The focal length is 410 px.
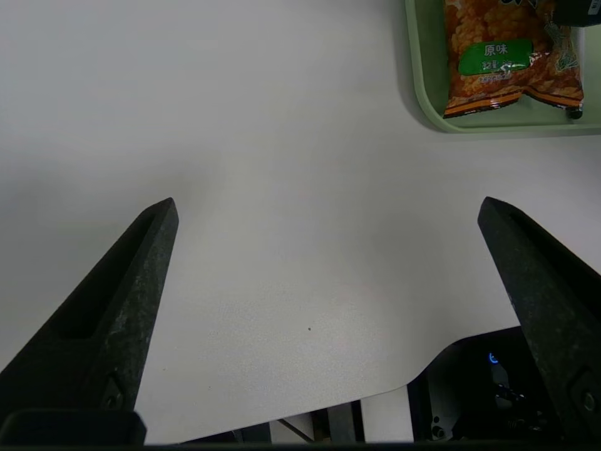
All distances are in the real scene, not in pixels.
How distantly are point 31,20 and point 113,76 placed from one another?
0.05m

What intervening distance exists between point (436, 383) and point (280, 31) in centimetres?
35.7

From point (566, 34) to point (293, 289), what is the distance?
0.782ft

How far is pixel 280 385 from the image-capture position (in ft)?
0.81

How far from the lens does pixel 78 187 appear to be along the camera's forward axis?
0.721ft

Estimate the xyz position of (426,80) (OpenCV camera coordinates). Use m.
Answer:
(0.087, -0.100, 0.279)

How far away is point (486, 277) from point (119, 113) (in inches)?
10.42

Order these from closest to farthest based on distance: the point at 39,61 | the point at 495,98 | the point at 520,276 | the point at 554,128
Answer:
the point at 520,276 → the point at 39,61 → the point at 495,98 → the point at 554,128

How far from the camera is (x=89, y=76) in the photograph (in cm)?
22.3

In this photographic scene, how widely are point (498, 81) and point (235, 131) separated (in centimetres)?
16.8

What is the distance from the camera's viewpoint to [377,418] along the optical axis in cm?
36.6

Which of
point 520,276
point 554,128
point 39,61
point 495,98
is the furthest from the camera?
point 554,128

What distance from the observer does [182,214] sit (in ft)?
0.77

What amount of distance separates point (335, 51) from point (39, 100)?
0.584 feet

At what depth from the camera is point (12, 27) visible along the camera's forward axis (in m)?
0.21

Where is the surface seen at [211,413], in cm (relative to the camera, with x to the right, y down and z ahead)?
(-5.2, 11.0, 23.6)

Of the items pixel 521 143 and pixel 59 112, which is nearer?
pixel 59 112

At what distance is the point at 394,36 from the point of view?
276 millimetres

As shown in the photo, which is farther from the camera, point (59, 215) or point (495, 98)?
point (495, 98)

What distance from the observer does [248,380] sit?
0.24 metres

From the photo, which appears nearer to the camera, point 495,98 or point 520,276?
point 520,276

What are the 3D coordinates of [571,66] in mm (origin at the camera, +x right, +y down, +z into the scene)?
(176, -103, 261)

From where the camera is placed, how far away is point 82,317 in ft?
0.26
